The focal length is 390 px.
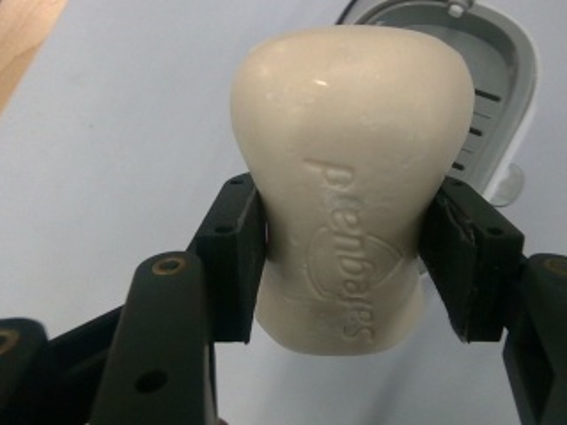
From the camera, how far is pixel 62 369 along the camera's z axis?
0.223ft

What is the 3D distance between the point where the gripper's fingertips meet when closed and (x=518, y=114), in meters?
0.088

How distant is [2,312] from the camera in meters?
0.236

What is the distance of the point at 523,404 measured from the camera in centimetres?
6.7

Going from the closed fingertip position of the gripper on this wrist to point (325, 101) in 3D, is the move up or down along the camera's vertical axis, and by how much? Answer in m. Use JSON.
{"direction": "up", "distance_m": 0.018}

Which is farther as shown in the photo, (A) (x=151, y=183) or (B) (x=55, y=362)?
(A) (x=151, y=183)

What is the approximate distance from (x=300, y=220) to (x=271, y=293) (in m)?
0.027

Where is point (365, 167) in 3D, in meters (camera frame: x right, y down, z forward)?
(0.018, -0.010, 0.082)

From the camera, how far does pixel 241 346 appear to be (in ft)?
0.687

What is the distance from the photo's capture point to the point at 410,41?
8.2cm

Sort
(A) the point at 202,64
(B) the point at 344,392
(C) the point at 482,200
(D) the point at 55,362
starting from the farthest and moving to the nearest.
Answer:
(A) the point at 202,64 → (B) the point at 344,392 → (C) the point at 482,200 → (D) the point at 55,362

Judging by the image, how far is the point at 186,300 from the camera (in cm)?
6.8

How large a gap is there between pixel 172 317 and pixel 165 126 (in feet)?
0.597

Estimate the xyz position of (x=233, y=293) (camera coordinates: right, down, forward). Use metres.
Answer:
(-0.010, 0.017, 0.081)

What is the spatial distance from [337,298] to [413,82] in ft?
0.180

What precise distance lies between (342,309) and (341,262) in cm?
1.4

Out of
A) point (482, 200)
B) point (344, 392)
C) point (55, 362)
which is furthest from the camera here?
point (344, 392)

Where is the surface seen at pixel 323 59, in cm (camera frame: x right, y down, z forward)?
(0.8, -3.2, 8.0)

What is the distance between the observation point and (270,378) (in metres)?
0.206

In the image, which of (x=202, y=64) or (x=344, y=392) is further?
(x=202, y=64)

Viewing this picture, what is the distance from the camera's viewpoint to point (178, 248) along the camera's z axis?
0.722 ft

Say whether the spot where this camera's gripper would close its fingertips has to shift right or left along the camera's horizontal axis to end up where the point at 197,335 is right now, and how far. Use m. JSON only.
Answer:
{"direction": "left", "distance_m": 0.028}

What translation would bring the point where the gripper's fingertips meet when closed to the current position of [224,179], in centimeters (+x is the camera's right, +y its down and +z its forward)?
(-4.7, -1.4, 11.1)

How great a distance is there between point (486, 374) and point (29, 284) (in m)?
0.257

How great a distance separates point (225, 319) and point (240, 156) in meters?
0.145

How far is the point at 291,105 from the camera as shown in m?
0.080

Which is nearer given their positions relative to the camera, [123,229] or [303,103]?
[303,103]
